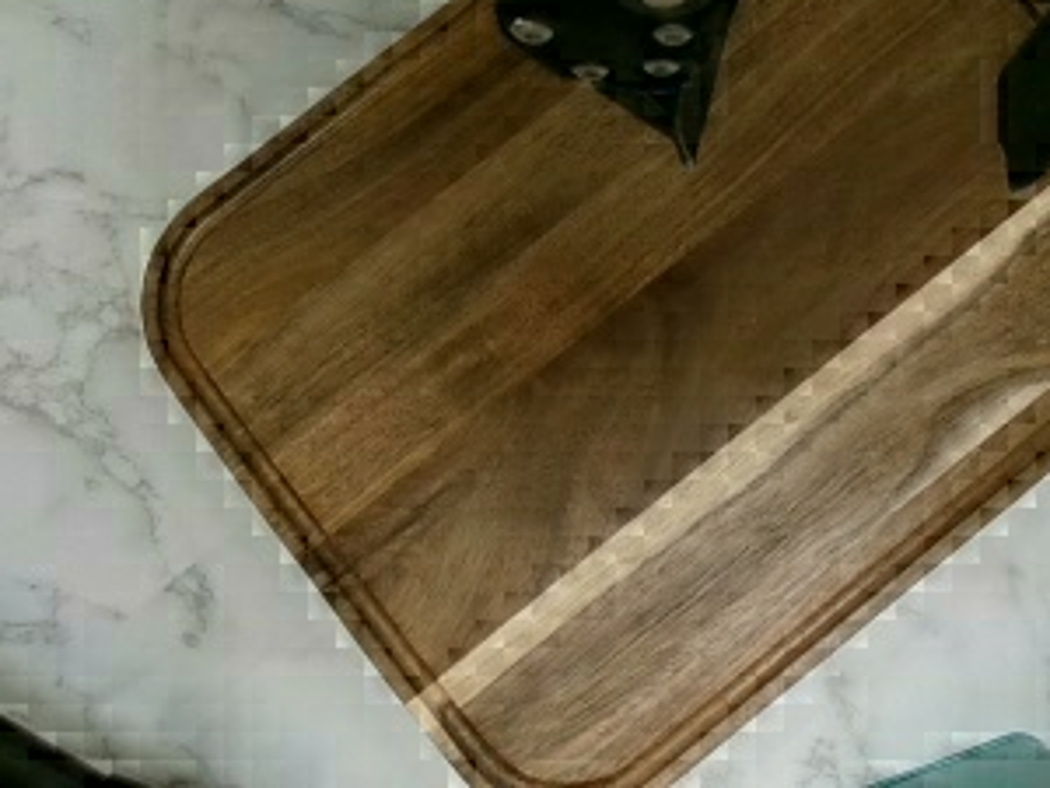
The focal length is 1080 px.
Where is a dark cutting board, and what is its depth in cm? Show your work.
Location: (589, 404)
Opposite edges: (317, 584), (1042, 4)
Size in pixels = √((1042 - 317)² + (584 - 4)²) = 928 px
Physical size ≈ 38.9 cm
Distance = focal length × physical size / size in pixels = 1080 × 38.9 / 928 = 45.3 cm
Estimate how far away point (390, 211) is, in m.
0.463
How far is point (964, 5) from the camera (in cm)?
46.5
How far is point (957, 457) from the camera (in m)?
0.442
